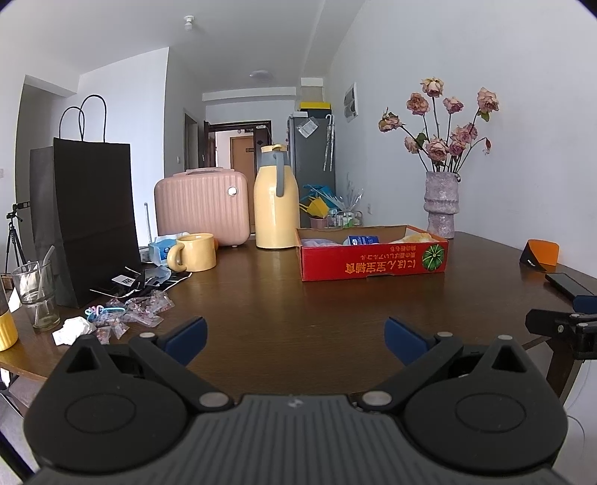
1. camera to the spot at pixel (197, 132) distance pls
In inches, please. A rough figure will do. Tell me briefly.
The z-distance from the camera to the spot at pixel (197, 132) is 161 in.
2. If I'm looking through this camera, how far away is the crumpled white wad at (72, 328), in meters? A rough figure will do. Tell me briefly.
The crumpled white wad at (72, 328) has a depth from the camera of 0.30 m.
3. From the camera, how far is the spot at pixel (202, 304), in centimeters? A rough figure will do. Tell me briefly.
From where the picture was taken, the spot at pixel (202, 304) is about 46 cm away.
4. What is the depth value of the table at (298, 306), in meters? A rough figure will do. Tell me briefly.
The estimated depth of the table at (298, 306) from the camera is 0.45 m.
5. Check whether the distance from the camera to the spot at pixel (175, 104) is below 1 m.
nope
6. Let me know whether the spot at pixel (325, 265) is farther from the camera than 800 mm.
nope
